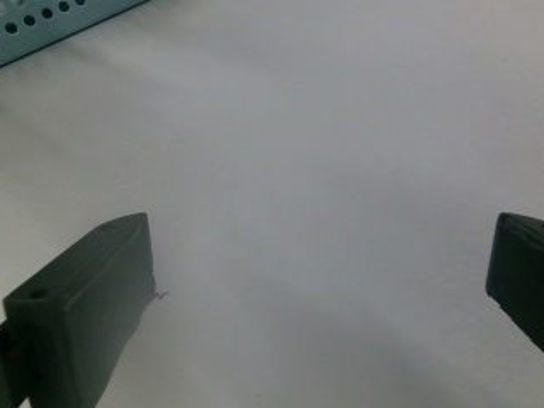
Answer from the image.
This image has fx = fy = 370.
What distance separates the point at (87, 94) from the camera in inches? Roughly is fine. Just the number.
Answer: 10
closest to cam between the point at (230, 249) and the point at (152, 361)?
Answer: point at (152, 361)
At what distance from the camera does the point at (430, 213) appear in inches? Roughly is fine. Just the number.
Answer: 7
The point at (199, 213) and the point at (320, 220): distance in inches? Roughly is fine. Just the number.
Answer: 2
